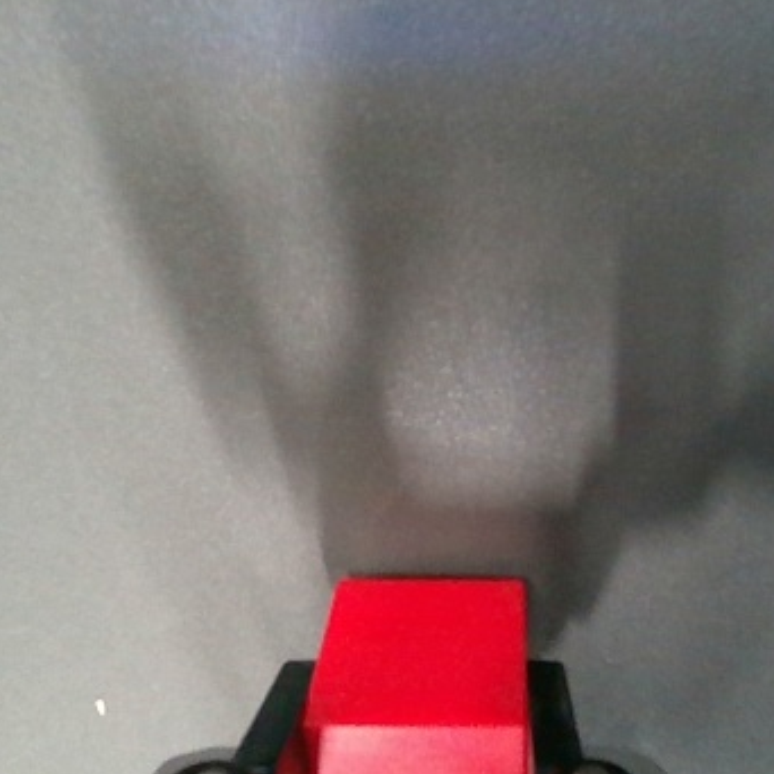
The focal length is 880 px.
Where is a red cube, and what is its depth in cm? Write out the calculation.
Position in the image: (417, 716)
Opposite edges: (304, 723), (528, 723)
Span in pixels = 528 - 304 = 224 px
True span ≈ 3.3 cm
Distance from the camera = focal length × true span / span in pixels = 880 × 3.3 / 224 = 13.0 cm
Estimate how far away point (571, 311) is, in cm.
13.1
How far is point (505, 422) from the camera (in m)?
0.142
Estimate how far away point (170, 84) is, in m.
0.116
